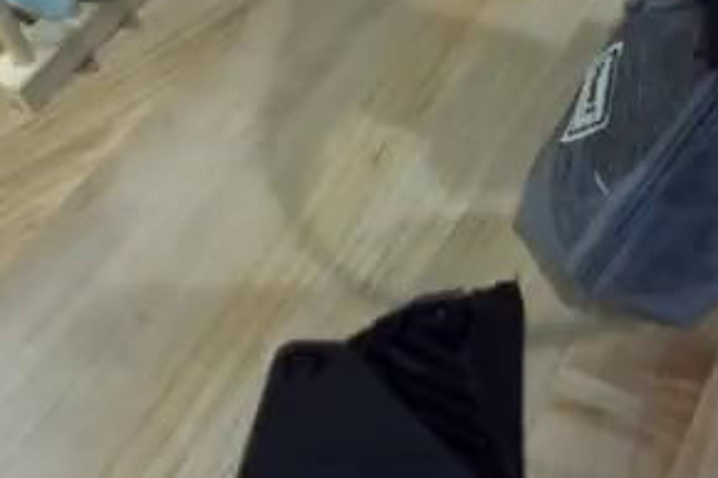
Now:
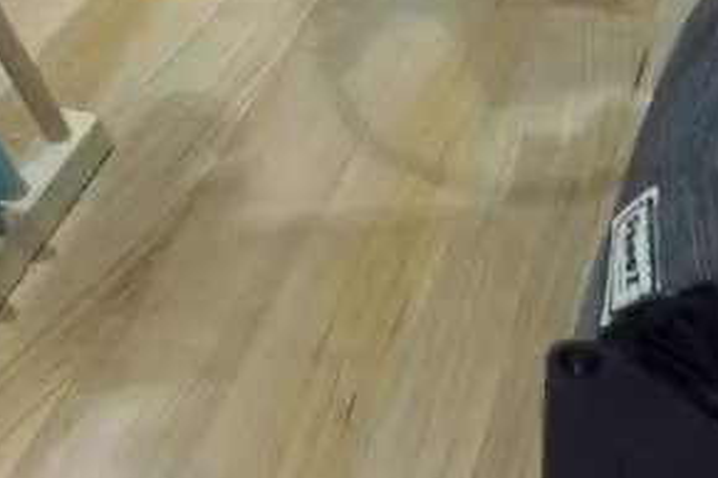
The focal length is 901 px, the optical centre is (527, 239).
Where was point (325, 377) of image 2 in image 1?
[364, 128]
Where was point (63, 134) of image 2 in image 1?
out of view
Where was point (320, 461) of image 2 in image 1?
[349, 186]
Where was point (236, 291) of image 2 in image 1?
[309, 48]
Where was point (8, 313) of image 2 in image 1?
[135, 23]
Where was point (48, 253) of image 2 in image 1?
out of view
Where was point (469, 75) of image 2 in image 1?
out of view
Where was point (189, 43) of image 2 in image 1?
out of view
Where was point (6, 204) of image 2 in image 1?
out of view
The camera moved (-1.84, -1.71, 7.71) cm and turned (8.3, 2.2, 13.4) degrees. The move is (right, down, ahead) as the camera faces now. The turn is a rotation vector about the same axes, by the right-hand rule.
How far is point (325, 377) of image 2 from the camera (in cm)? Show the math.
Same point in image 1: (364, 128)
Lens distortion: small
Corrected for the turn = (364, 128) rotated by (-8.3, -2.2, -13.4) degrees = (323, 302)
Disparity in y = 302 - 377 = -75 px
Pixels from centre = 302 - 239 = 63 px
Depth = (focal length * move down - pixels from centre * move ahead) / disparity = (901 * (-1.71) - 63 * 7.71) / (-75) = (-1540.71 - 485.73) / (-75) = -2026.44 / (-75) = 27.0 cm
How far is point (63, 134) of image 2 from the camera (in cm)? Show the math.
Same point in image 1: out of view, so can't triangulate
Depth ≈ 30.1 cm
